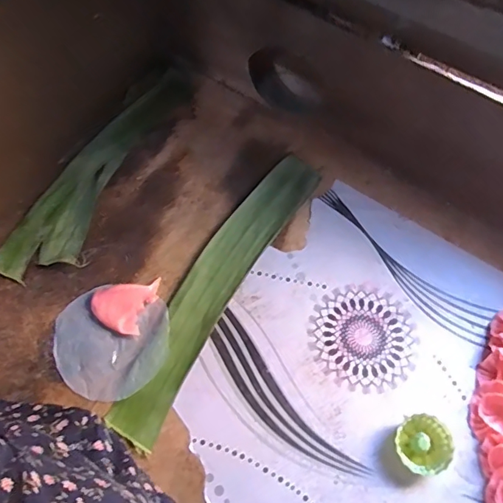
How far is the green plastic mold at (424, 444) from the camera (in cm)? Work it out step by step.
Opposite edges: (424, 413), (424, 476)
Physical span ≈ 6.9 cm
Span in the image = 476 - 413 = 63 px
Focal length ≈ 480 px
Distance from the camera = focal length · physical span / span in the image = 480 · 6.9 / 63 = 52.6 cm
